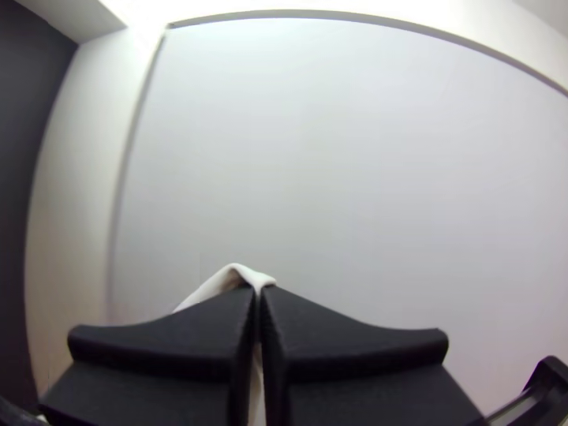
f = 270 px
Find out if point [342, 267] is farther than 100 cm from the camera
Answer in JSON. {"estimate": false}
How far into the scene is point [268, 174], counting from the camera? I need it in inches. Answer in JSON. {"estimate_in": 24.5}
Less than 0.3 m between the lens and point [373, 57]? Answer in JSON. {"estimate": false}
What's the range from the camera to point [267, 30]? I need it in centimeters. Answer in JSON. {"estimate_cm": 65.9}
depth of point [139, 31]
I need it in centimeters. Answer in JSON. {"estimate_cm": 75.5}
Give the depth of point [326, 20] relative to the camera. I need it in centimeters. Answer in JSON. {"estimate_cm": 63.1}
